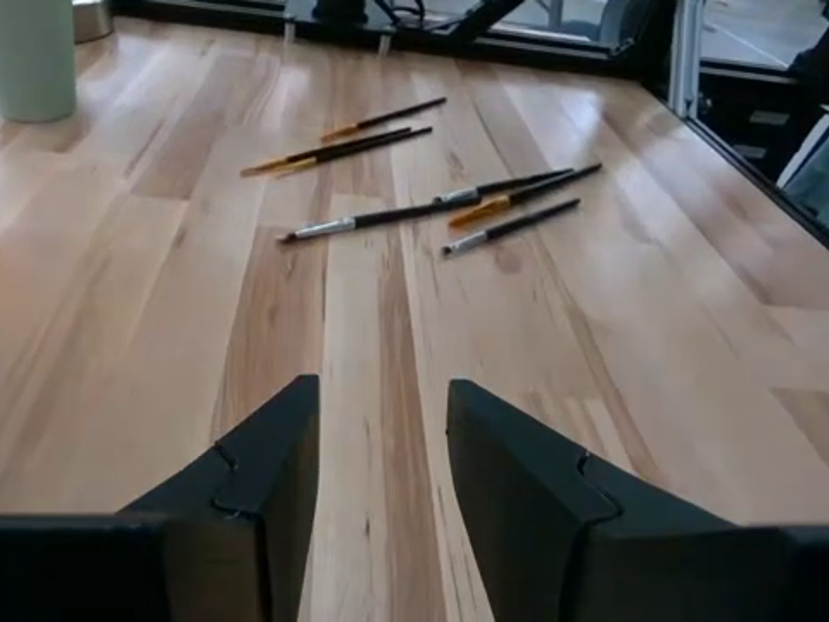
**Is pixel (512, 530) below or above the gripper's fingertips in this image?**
Pixel (512, 530) appears below the gripper's fingertips in the image.

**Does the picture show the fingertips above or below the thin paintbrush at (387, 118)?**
In the picture, the fingertips are below the thin paintbrush at (387, 118).

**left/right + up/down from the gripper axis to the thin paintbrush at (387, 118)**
It's 3.1 cm to the right and 5.3 cm up.

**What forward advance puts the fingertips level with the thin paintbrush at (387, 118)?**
42.4 cm along the approach axis.

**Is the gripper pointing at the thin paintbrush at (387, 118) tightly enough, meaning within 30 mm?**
no

